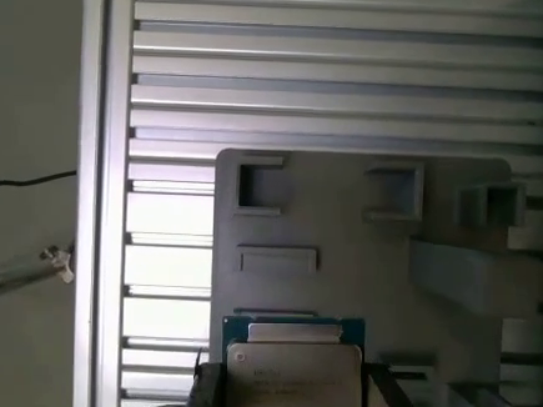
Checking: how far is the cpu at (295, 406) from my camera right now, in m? 0.152 m
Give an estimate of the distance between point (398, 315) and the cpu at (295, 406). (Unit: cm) 23.1 cm
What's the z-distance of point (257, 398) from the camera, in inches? 6.0 in
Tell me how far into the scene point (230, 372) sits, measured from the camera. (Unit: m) 0.152 m
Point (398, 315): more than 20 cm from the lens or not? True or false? true
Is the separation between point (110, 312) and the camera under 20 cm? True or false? false
